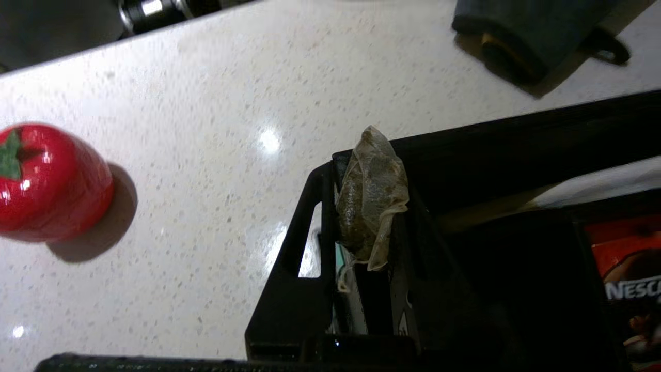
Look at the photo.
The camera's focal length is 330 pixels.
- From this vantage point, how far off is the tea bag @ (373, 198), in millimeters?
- 103 millimeters.
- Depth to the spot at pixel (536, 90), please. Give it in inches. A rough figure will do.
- 10 inches.
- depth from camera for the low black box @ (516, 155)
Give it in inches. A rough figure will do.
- 6 inches.
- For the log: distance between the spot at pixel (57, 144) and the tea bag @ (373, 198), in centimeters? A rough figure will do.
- 22 centimeters.
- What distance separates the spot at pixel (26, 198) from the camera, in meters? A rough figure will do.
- 0.20 meters.
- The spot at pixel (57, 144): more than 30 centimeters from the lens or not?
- No.
